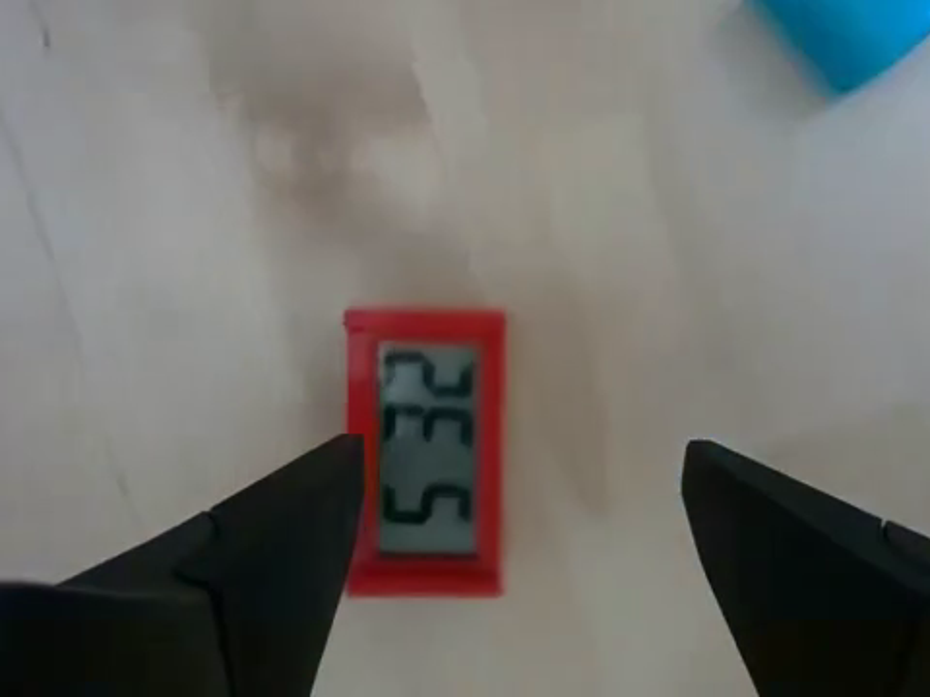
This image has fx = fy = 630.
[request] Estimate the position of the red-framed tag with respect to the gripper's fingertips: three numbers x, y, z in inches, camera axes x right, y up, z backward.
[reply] [-0.7, 0.7, -1.0]
